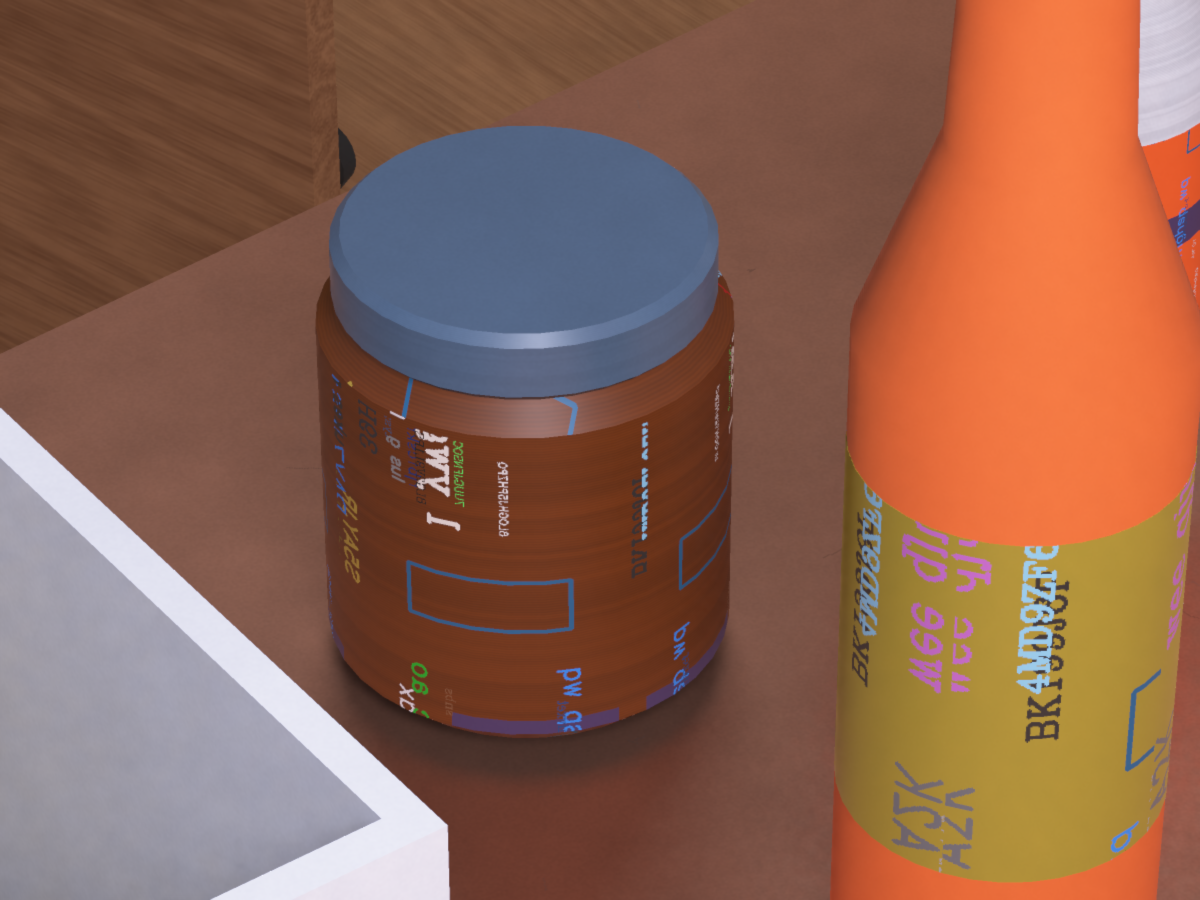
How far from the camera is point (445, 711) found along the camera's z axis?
3.101 ft

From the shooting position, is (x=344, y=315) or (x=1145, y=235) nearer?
(x=1145, y=235)

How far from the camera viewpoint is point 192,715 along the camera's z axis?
2.093 feet

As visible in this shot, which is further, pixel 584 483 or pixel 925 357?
pixel 584 483

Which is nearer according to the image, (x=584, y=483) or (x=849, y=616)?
(x=849, y=616)

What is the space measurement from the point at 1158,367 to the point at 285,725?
9.31 inches

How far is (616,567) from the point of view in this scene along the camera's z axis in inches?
36.41

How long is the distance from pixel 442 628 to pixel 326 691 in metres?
0.04

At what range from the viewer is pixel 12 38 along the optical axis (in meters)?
1.77

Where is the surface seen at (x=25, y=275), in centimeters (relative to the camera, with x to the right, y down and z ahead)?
(-21.6, -6.6, 183.5)

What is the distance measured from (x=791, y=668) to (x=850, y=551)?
12.9cm

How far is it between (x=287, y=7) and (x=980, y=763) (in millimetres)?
862

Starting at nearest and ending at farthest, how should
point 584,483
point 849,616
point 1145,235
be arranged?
1. point 1145,235
2. point 849,616
3. point 584,483

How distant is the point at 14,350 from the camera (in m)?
1.06

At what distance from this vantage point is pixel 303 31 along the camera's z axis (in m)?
1.66

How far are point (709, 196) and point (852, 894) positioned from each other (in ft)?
0.86

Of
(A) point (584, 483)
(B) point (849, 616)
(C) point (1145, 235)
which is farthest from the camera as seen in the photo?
(A) point (584, 483)

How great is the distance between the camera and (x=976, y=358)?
79.9 cm

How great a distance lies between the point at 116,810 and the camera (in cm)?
67.2

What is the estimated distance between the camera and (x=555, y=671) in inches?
36.83

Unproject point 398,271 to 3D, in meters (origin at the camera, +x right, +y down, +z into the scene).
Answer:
(-0.038, -0.033, 0.910)

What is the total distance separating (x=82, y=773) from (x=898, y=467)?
0.624ft

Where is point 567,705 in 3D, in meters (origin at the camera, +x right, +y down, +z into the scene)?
(-0.006, 0.049, 0.941)
